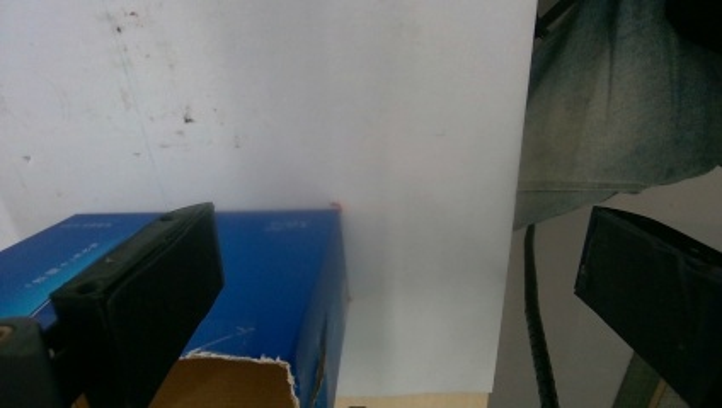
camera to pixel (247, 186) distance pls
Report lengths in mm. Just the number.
310
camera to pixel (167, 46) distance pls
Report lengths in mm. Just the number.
269
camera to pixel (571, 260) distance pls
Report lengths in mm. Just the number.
1001
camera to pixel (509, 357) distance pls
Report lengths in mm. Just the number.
1192
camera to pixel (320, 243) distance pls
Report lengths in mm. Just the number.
261
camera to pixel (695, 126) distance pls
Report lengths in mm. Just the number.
351
